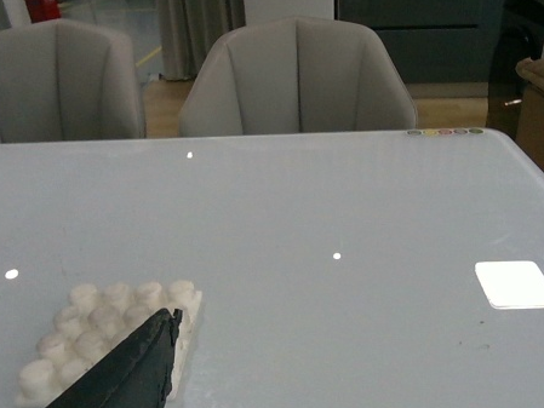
What is the distance between the camera and pixel [69, 51]?
A: 82.4 in
B: 40.8 in
C: 117.1 in
D: 58.0 in
B: 40.8 in
Work out how far pixel [374, 346] is from the camera's viewpoint.
A: 8.3 in
B: 35.5 in
C: 17.1 in
C: 17.1 in
Range to pixel [58, 90]?
A: 41.9 in
B: 21.1 in
A: 41.9 in
how far away is pixel [361, 271] from the camera in this shot
A: 21.0 in
B: 36.5 in
A: 21.0 in
Which has more distance from the camera: pixel [413, 291] or pixel [284, 374]?
A: pixel [413, 291]
B: pixel [284, 374]
A: pixel [413, 291]
How far apart, point to point, are pixel [368, 291] and pixel [58, 90]?
A: 21.1 in
B: 33.7 in
B: 33.7 in
